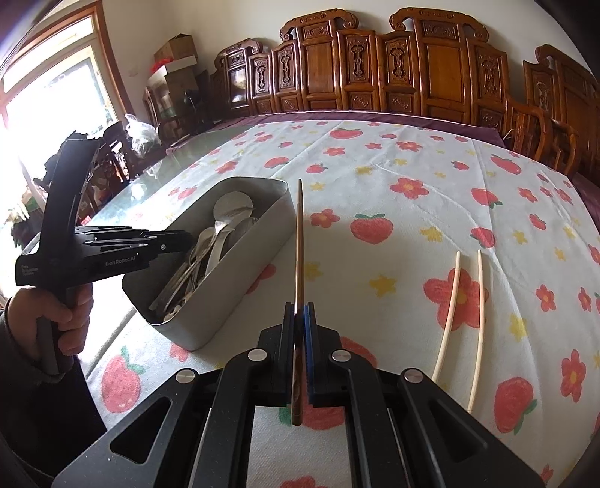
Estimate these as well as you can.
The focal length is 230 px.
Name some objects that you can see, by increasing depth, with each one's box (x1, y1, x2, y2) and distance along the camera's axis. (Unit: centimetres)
1. cardboard box: [122, 177, 296, 351], 19.0 cm
2. white plastic bag: [125, 114, 161, 158], 140.4 cm

